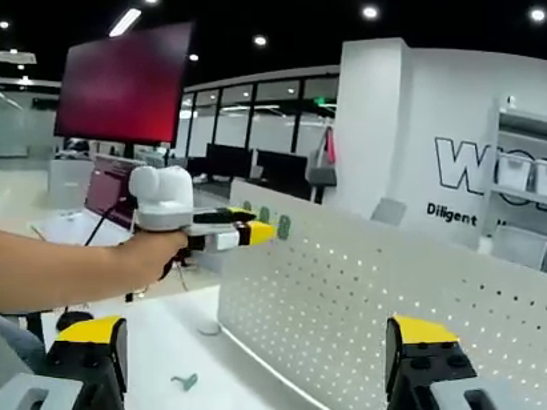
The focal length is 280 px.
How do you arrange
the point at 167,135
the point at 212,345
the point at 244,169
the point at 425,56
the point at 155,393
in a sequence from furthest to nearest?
1. the point at 244,169
2. the point at 425,56
3. the point at 167,135
4. the point at 212,345
5. the point at 155,393

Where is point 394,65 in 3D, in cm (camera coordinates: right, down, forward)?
(119.8, -132.5, 231.2)

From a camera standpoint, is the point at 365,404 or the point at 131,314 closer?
the point at 365,404

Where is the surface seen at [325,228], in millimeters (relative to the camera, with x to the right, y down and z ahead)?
(81, 36, 432)

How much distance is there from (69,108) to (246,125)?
417.3cm

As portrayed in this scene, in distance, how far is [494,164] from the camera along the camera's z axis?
1510mm

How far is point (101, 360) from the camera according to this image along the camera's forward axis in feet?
0.228

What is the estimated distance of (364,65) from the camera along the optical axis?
100.02 inches

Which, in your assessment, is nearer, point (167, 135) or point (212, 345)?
point (212, 345)

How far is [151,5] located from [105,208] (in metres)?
3.004

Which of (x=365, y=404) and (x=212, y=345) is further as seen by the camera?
(x=212, y=345)

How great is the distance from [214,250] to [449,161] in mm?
2618

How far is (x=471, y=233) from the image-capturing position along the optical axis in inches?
83.60

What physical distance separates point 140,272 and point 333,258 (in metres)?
0.277

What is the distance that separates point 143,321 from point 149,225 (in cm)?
43.4

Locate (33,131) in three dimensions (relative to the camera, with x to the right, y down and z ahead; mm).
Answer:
(-4964, -1483, 4127)

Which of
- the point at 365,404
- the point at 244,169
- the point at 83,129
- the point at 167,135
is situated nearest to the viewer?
the point at 365,404

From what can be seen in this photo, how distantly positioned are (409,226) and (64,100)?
9.334 ft

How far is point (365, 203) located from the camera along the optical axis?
2.632 m

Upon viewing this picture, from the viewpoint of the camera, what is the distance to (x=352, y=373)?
1.287 feet

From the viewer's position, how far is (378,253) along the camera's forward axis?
36.9cm

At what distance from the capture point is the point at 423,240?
323 millimetres

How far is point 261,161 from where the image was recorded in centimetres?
412.6
